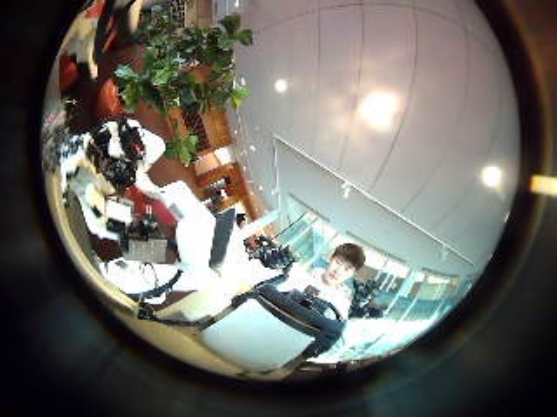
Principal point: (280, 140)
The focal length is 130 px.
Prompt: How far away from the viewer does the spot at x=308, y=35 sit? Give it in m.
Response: 1.47 m

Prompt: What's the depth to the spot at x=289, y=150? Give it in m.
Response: 2.93 m

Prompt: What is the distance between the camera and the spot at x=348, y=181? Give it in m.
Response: 1.80 m

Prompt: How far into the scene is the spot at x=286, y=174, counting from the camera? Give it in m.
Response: 3.49 m

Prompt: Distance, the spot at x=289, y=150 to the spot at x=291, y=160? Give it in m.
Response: 0.27 m

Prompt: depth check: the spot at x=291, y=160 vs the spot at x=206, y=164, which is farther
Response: the spot at x=206, y=164

